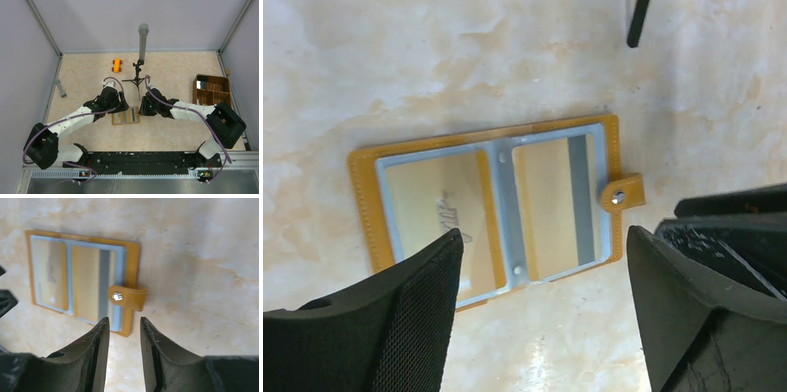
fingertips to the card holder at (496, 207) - 70 mm.
